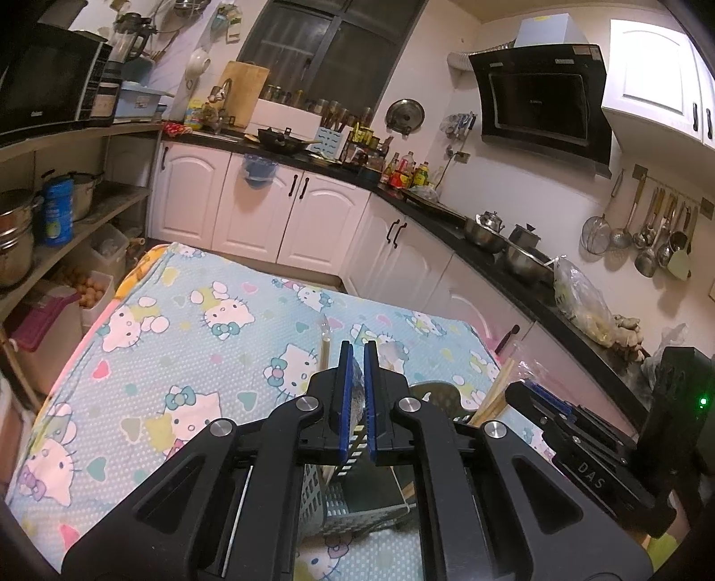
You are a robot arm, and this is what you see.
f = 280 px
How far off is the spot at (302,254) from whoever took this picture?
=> Depth: 164.7 centimeters.
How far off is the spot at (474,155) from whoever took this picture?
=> Depth: 157.3 centimeters.
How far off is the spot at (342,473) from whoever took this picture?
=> Depth: 23.1 centimeters.
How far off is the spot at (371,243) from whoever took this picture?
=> Depth: 145.6 centimeters.
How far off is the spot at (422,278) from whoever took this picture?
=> Depth: 103.0 centimeters.
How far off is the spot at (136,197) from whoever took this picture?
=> Depth: 97.6 centimeters.
